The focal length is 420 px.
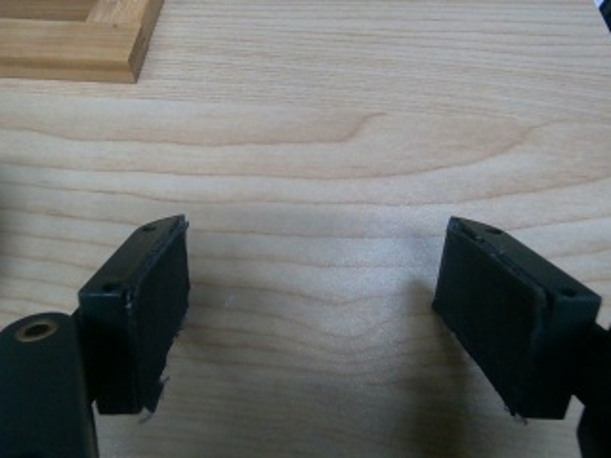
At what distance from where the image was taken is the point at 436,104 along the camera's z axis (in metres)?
0.143

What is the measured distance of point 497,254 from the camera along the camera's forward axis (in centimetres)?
7.5

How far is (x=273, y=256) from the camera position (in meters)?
0.111

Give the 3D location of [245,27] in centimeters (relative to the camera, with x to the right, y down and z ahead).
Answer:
(-2.3, -7.7, 15.7)

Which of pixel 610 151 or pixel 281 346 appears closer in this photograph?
pixel 281 346

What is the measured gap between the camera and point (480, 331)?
78mm

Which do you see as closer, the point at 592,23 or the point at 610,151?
the point at 610,151

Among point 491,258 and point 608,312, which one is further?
point 608,312

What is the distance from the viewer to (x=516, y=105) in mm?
145

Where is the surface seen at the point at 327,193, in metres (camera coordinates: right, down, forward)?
(0.006, -0.010, 0.122)

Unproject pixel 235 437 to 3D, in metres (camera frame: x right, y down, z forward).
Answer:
(-0.015, 0.046, 0.089)

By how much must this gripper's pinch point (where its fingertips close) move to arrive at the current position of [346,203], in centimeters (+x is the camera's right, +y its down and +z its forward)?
(1.2, -1.6, 0.9)

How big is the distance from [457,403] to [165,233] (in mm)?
75

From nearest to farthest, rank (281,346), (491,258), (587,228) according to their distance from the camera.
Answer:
(491,258), (281,346), (587,228)

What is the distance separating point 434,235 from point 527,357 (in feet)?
0.182

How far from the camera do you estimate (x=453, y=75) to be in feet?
0.493

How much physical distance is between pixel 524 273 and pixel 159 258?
0.203 ft

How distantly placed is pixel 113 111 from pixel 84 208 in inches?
1.50

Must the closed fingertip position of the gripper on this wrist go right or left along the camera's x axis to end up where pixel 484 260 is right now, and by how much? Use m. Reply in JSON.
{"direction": "right", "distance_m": 0.032}

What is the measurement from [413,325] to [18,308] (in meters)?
0.099

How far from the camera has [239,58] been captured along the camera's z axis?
0.149 m

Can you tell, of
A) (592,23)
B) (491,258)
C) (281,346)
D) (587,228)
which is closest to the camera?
(491,258)

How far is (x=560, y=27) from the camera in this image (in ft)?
0.549

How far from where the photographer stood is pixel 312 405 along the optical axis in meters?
0.094

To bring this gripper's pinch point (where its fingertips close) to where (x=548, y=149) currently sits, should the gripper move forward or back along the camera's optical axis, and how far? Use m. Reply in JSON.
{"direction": "forward", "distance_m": 0.024}

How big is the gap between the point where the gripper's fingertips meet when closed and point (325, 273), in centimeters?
0.7

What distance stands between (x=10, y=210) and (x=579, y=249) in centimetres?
16.0
